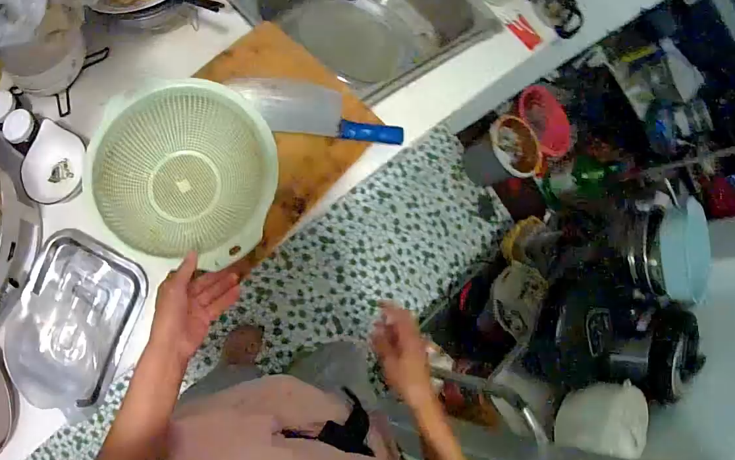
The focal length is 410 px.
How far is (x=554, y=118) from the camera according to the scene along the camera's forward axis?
5.333 ft

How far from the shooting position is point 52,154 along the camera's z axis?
51.0 cm

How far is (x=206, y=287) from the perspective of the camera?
1.620 feet

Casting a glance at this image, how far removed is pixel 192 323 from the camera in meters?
0.43

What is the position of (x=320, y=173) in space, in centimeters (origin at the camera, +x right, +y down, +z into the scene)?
(-7.6, -9.3, 66.2)

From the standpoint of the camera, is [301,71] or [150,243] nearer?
[150,243]

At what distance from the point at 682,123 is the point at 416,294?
4.919 feet

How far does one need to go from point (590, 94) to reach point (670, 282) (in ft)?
3.64

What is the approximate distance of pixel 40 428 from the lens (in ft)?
1.44

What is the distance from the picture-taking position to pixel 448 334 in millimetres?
1499

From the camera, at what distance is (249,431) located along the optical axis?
1.168 feet

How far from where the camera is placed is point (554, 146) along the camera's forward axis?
1.67 meters

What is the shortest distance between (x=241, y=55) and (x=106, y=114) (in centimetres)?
26.8

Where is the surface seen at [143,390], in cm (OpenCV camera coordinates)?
(-23.3, 16.8, 35.5)

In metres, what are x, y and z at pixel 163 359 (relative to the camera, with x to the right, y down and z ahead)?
(-0.218, 0.138, 0.380)

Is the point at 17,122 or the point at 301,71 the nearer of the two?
the point at 17,122

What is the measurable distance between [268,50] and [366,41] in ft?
1.45

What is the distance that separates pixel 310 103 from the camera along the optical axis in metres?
0.65

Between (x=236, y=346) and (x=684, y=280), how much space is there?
1.37m

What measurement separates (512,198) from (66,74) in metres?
1.72
